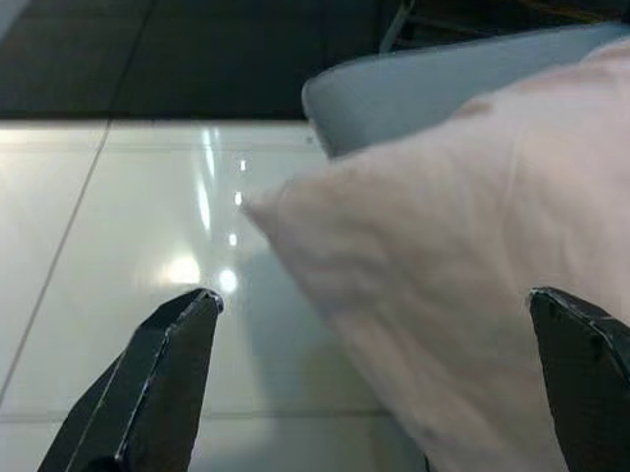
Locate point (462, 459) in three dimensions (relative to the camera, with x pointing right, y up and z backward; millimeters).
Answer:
(85, -129, -295)

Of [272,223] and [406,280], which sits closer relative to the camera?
[406,280]

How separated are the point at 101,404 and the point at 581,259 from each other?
25.4cm

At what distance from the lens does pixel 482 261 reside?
0.958ft

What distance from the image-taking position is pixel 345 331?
1.191 ft

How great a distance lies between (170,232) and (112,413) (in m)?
0.928

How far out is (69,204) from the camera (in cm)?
101.1

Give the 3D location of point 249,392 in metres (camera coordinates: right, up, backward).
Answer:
(-0.098, -0.235, -0.789)

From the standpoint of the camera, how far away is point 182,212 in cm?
100.2

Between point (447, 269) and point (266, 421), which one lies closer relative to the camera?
point (447, 269)

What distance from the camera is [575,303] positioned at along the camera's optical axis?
9.5cm

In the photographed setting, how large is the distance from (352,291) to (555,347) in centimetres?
25.3

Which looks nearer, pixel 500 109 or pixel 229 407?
pixel 500 109

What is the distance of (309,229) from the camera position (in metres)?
0.375

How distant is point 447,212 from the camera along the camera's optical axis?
0.318m

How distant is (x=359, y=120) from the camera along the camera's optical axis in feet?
1.907

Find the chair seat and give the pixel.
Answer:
[438, 74]

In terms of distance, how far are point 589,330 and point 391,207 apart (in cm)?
25.8
